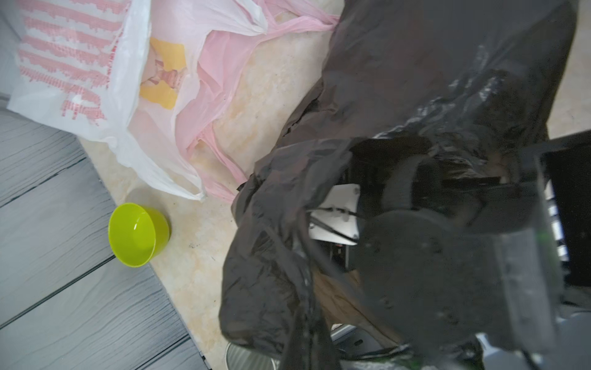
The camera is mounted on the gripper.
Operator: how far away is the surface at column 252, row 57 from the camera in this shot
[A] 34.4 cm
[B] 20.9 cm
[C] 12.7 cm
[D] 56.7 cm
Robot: [A] 34.4 cm
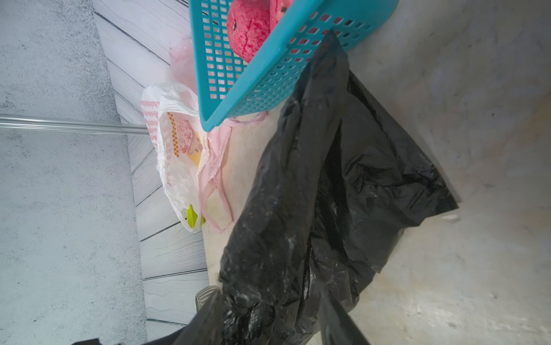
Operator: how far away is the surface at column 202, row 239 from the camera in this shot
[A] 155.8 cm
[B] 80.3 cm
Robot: [B] 80.3 cm
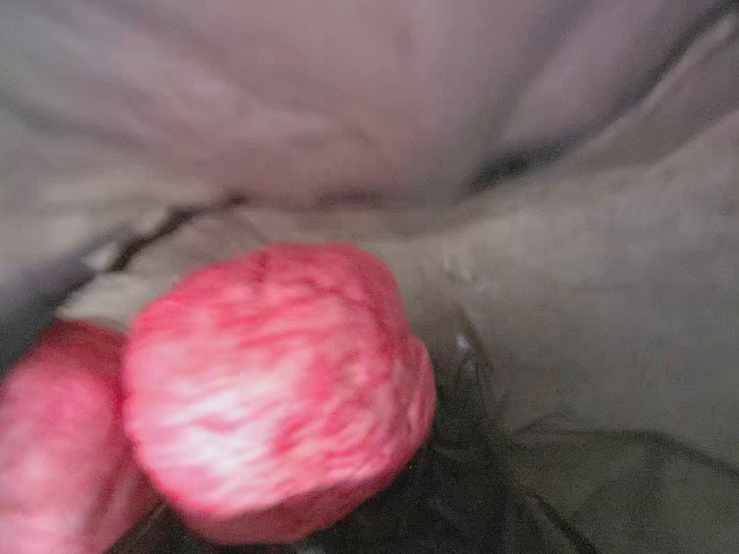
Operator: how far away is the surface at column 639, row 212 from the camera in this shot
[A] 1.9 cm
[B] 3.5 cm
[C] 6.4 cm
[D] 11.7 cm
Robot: [D] 11.7 cm
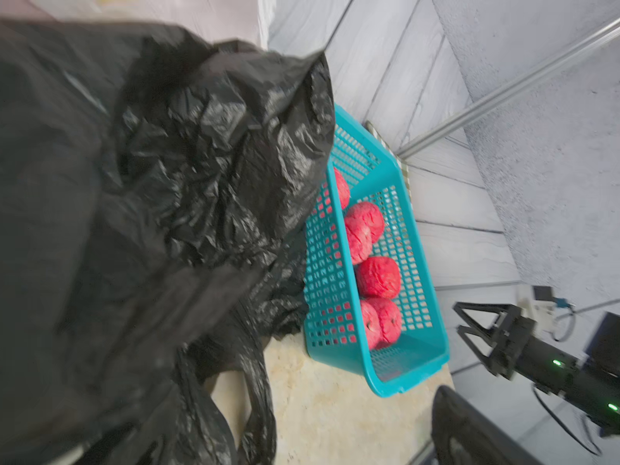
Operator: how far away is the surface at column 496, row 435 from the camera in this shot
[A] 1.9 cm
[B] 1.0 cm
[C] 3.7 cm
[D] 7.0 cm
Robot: [D] 7.0 cm
